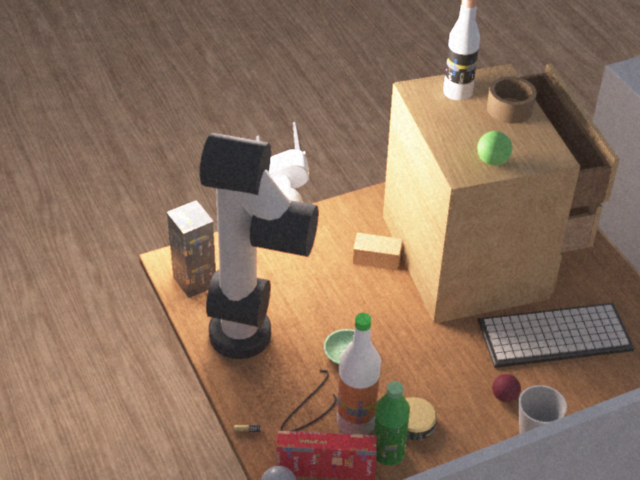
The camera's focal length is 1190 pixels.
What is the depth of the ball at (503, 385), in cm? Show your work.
Physical span ≈ 5.4 cm
Edges: (496, 378), (516, 398)
Span in pixels = sqrt((516 - 496)^2 + (398 - 378)^2) = 28 px
Depth = focal length * physical span / span in pixels = 1190 * 5.4 / 28 = 229.5 cm
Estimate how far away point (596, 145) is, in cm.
240.9
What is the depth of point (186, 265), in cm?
249.1
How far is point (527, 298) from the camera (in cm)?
255.8
